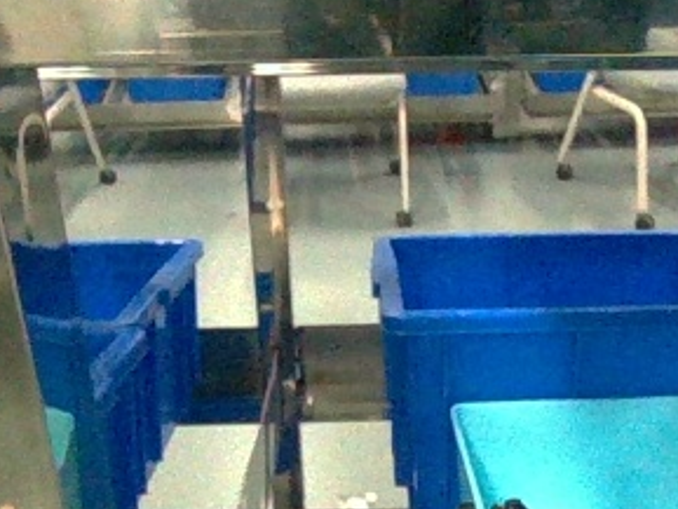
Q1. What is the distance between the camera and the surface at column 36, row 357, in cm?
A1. It's 21.1 centimetres away.

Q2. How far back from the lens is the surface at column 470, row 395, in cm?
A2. The surface at column 470, row 395 sits about 73.6 centimetres away.

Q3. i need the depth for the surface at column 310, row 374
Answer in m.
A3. 1.094 metres, roughly.

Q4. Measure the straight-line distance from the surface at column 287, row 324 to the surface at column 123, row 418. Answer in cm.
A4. I get 39.5 centimetres.

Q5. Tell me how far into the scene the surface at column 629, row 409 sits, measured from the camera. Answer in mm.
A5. Looks like 704 millimetres.

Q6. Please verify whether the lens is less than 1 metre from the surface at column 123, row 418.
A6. Yep.

